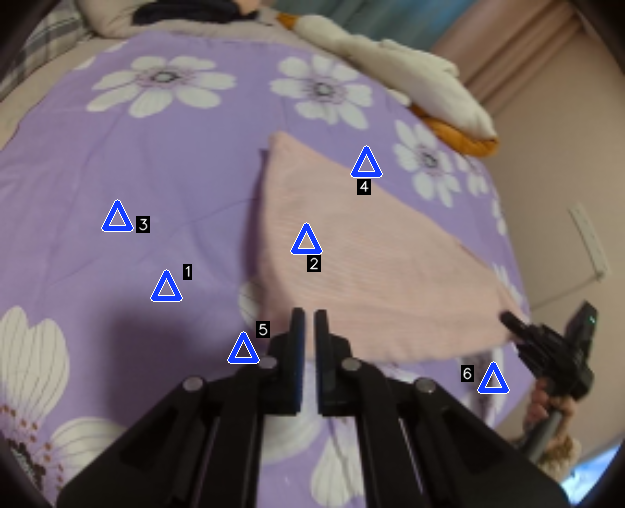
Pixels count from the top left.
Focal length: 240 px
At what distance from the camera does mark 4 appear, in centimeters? 38.3 cm
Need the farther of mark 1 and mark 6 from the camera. mark 6
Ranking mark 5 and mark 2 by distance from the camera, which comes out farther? mark 2
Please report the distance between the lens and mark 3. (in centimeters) 14.6 cm
